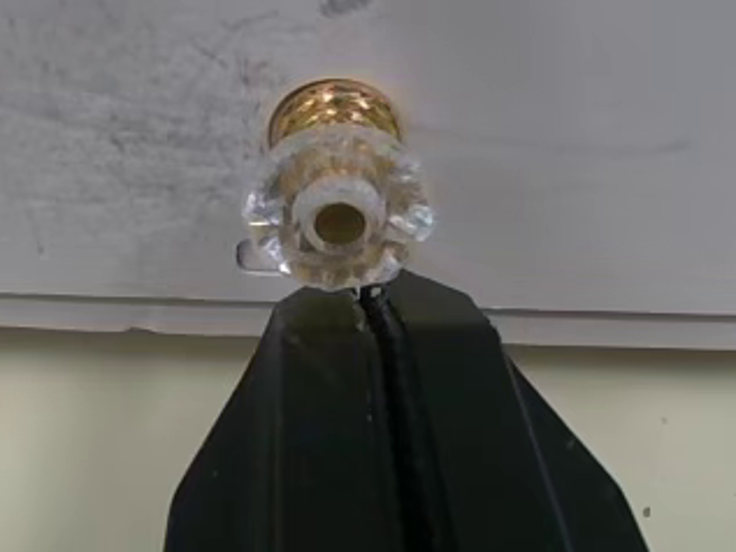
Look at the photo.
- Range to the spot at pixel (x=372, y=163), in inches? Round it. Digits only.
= 4
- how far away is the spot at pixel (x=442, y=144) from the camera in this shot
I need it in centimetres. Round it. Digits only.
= 10
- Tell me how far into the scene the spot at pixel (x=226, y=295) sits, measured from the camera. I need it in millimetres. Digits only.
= 108
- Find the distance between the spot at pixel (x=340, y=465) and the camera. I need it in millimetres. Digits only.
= 65
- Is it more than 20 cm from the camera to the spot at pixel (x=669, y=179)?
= nope
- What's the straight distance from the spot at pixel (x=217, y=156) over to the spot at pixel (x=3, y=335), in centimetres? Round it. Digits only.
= 5
